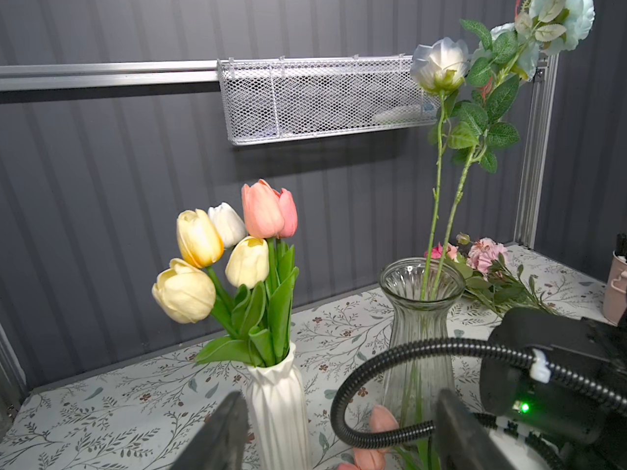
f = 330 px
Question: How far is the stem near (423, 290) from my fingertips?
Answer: Distance is 330mm.

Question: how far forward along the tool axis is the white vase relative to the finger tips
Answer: The white vase: 161mm.

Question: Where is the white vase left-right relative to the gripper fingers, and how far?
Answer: 61mm left, approximately.

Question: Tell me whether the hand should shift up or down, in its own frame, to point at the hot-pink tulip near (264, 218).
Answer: Go down.

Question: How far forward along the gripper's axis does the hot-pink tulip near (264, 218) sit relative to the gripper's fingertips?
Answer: 177mm in the pointing direction.

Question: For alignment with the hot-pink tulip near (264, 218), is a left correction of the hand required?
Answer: Yep.

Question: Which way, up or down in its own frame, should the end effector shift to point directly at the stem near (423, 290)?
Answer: It's down in the gripper's frame.

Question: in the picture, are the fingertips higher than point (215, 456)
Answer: Yep.

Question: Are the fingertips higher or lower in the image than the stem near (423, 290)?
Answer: The fingertips are lower in the image.

